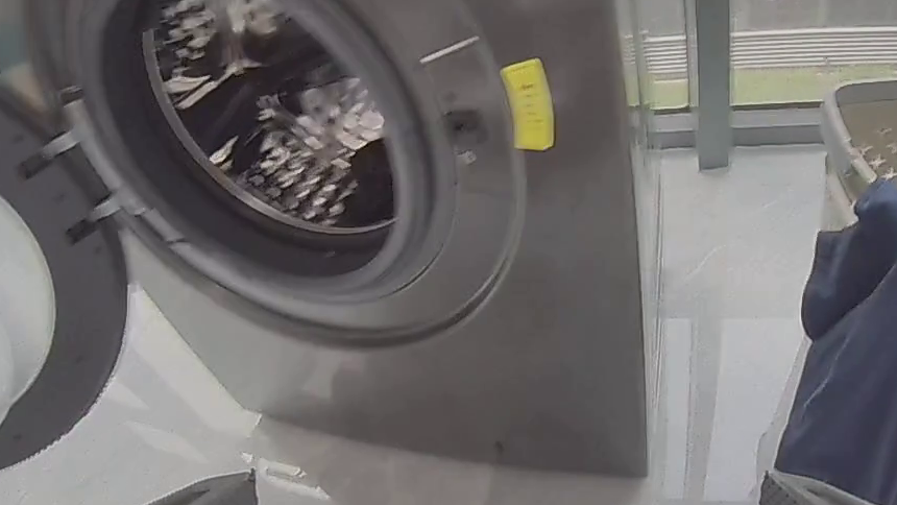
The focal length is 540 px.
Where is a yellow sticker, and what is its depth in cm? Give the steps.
Pixel: (531, 104)
Opposite edges: (521, 61), (538, 151)
Apparent size = √((538 - 521)² + (151 - 61)²) = 92 px
True size ≈ 5.3 cm
Distance = focal length × true size / apparent size = 540 × 5.3 / 92 = 31.1 cm
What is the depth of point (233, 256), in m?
0.493
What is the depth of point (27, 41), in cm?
37.5
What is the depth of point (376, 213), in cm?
55.2
